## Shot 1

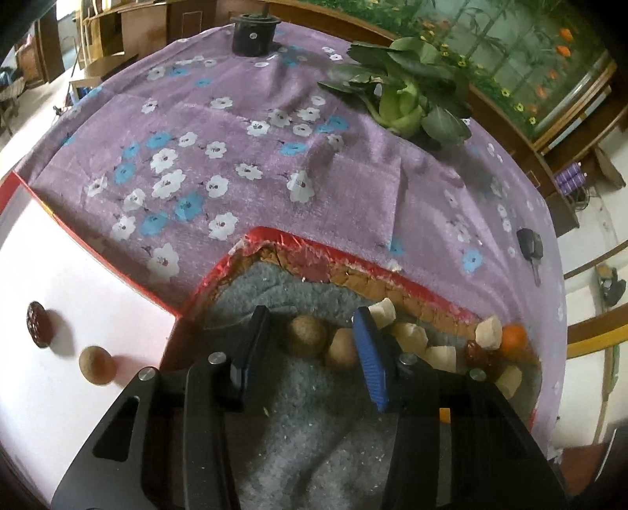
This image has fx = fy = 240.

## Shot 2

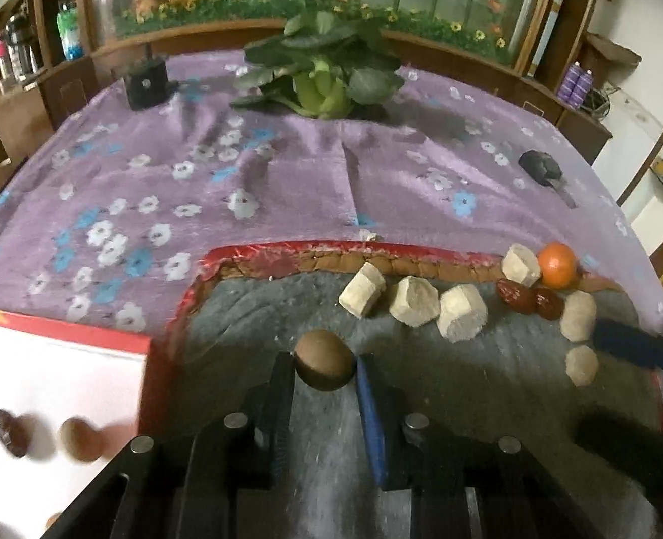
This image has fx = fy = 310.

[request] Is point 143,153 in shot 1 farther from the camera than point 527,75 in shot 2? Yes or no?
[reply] No
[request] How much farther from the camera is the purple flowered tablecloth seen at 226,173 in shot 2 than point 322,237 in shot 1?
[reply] 6.6 cm
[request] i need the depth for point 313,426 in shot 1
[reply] 11.3 cm
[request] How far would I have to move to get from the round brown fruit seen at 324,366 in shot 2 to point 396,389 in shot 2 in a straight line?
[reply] 3.0 cm
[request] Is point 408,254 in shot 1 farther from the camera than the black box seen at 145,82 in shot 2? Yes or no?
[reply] No
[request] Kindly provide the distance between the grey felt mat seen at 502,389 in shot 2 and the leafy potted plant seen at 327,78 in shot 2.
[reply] 29.3 cm
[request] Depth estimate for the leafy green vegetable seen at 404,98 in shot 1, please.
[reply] 20.0 cm
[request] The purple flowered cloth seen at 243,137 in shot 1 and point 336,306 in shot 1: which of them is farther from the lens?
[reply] The purple flowered cloth seen at 243,137 in shot 1
